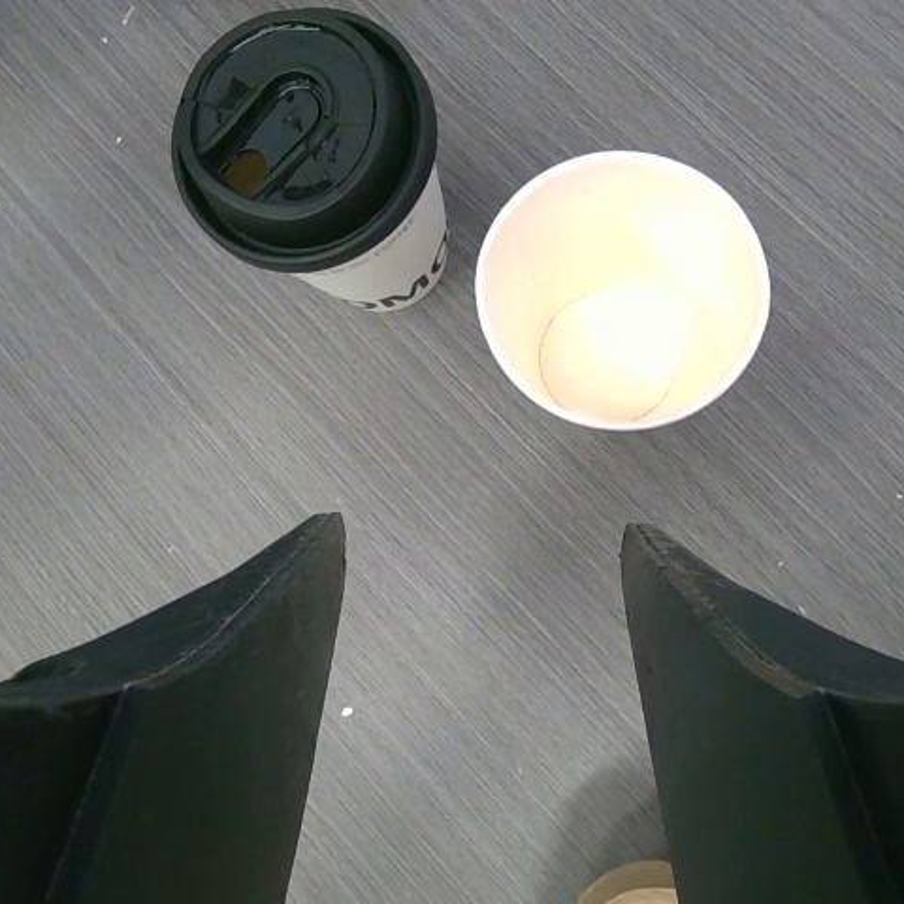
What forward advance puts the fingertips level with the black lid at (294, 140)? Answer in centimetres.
14.2
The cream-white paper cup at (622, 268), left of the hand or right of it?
right
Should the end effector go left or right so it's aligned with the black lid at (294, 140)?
left
